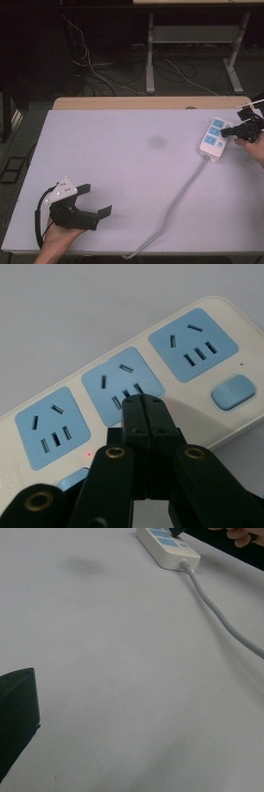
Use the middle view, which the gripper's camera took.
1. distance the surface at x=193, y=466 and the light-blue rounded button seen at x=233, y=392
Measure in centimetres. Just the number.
6.0
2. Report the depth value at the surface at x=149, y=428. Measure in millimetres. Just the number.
77
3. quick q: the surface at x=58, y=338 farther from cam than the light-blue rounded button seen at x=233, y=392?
yes
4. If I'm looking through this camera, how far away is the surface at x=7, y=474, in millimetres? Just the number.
114
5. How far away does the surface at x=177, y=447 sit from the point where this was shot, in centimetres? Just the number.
7.4
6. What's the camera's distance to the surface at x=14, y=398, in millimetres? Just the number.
163
